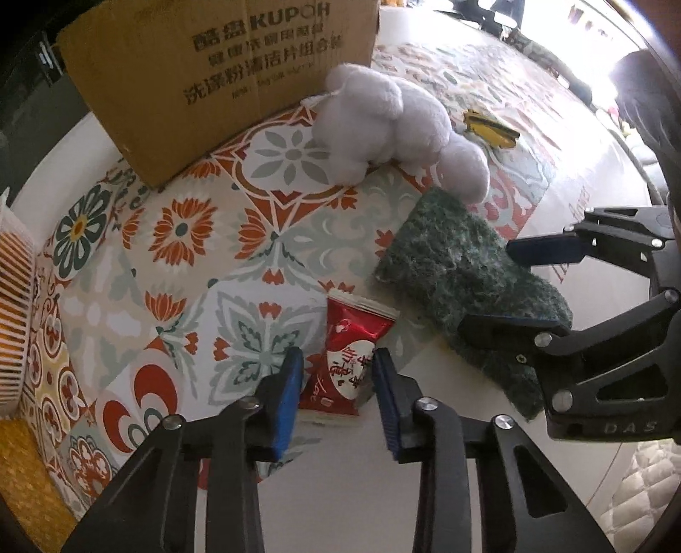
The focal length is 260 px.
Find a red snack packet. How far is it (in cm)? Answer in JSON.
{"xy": [356, 321], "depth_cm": 11.9}
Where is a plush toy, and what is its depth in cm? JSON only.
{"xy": [377, 118], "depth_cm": 11.8}
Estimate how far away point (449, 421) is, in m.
0.067
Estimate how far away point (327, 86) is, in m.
0.170
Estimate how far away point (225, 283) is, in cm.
13.7
